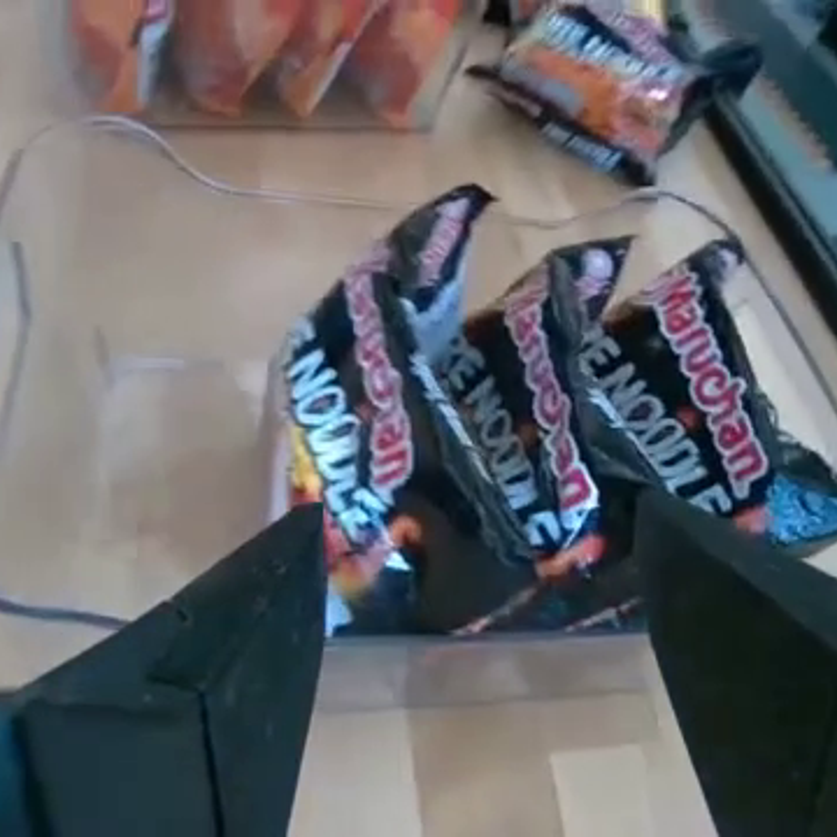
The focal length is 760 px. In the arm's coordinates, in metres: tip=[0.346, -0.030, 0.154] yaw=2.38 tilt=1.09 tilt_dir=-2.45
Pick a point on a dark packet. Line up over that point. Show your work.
Dark packet: pixel (668, 368)
Where the gripper would land: (318, 815)
Offset right in the picture: about 0.097 m
Offset up in the picture: about 0.121 m
Picture right, in the arm's axes = (cos(yaw), sin(yaw)) = (cos(2.38), sin(2.38)) = (-0.724, 0.690)
Picture up, in the arm's axes = (-sin(yaw), cos(yaw)) = (-0.690, -0.724)
Move = offset right * picture right + offset up * picture up = 0.097 * (-0.724, 0.690) + 0.121 * (-0.690, -0.724) = (-0.154, -0.021) m
New position = tip + move = (0.346, -0.030) + (-0.154, -0.021) = (0.192, -0.051) m
Length of the move = sqrt((-0.154)^2 + (-0.021)^2) = 0.155 m
Lined up before the move (within 0.02 m)? 0.155 >= 0.02, so no
